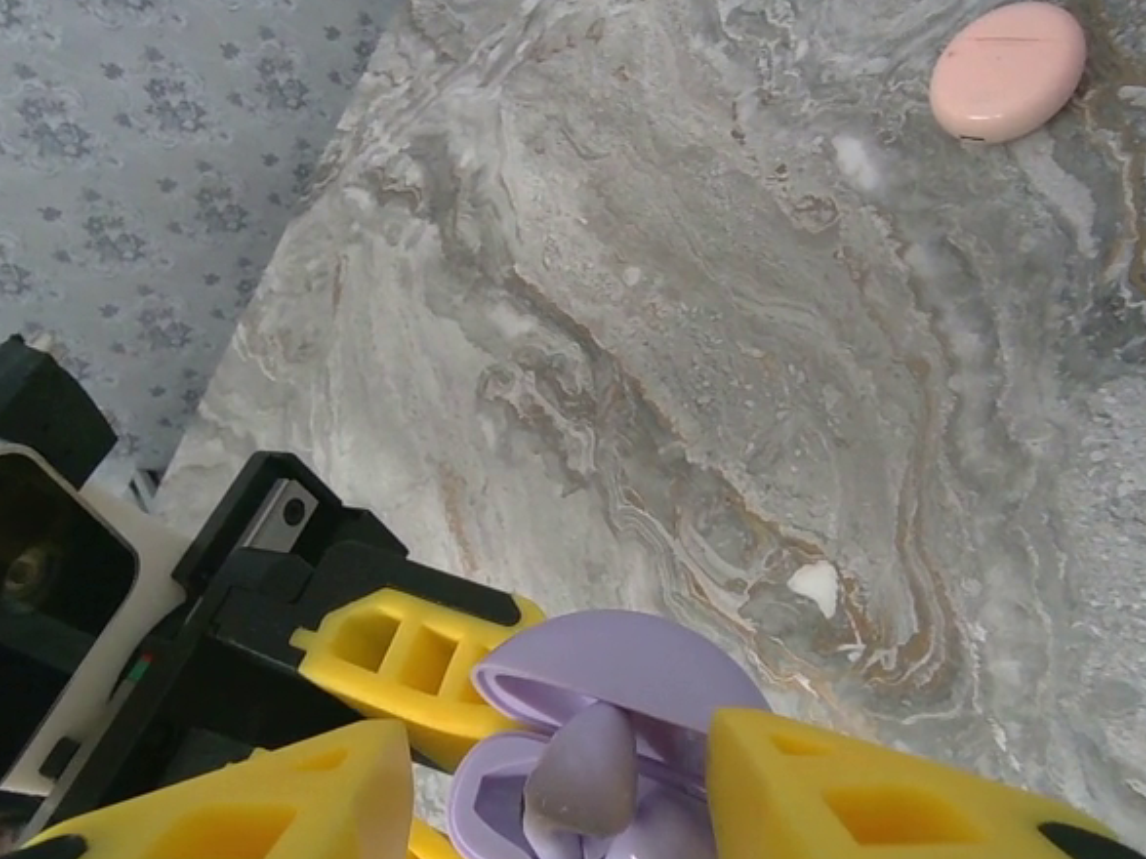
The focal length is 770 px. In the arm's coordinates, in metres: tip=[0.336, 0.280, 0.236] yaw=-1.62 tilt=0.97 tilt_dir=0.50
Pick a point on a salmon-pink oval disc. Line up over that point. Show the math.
Salmon-pink oval disc: at (1010, 69)
Where the gripper would land: (598, 746)
Offset right in the picture ≈ 0.066 m
Offset up in the picture ≈ 0.223 m
Picture right, in the arm's axes = (cos(yaw), sin(yaw)) = (cos(-1.62), sin(-1.62)) = (-0.049, -0.999)
Picture up, in the arm's axes = (-sin(yaw), cos(yaw)) = (0.999, -0.049)
Move = offset right × picture right + offset up × picture up = 0.066 × (-0.049, -0.999) + 0.223 × (0.999, -0.049) = (0.220, -0.077) m
Target = tip + move = (0.336, 0.280) + (0.220, -0.077) = (0.556, 0.203) m
Distance to move = √(0.220² + (-0.077)²) = 0.233 m
Lined up already (within 0.02 m)? 0.233 ≥ 0.02, so no
